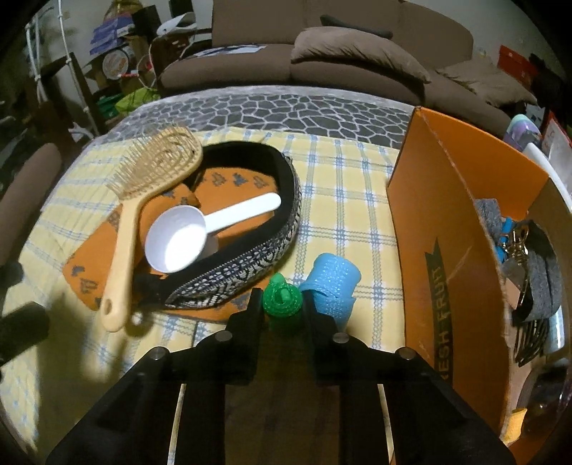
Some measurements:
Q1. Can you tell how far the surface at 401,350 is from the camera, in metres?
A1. That's 0.066 metres.

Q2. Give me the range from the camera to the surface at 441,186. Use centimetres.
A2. 9.7 centimetres or so.

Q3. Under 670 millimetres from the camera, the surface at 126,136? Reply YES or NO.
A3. YES.

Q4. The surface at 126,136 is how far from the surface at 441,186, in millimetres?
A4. Around 452 millimetres.

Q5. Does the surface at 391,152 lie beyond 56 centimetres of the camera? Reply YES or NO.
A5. NO.

